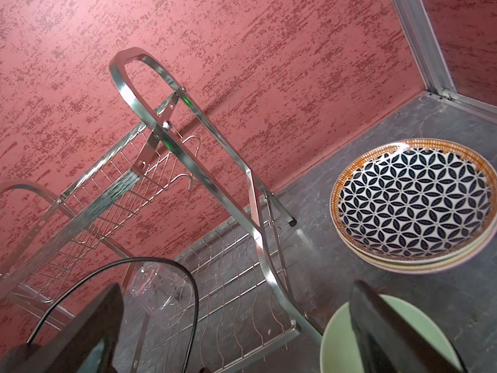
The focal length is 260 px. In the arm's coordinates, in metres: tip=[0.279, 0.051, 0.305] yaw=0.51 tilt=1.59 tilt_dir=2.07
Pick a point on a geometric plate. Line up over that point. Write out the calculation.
Geometric plate: pixel (412, 199)
Spot straight below the gripper: below the image
Error right in the image ≈ 0.119 m
Error up in the image ≈ 0.249 m
Image right, in the arm's axes = (cos(yaw), sin(yaw)) = (cos(0.51), sin(0.51)) = (0.873, 0.488)
Image up, in the arm's axes = (-sin(yaw), cos(yaw)) = (-0.488, 0.873)
Move = error right × image right + error up × image up = 0.119 × (0.873, 0.488) + 0.249 × (-0.488, 0.873) = (-0.018, 0.275) m
Goal = tip + move = (0.279, 0.051) + (-0.018, 0.275) = (0.261, 0.326) m
Distance to move = √((-0.018)² + 0.275²) = 0.276 m
Already lined up (within 0.02 m)? 0.276 ≥ 0.02, so no
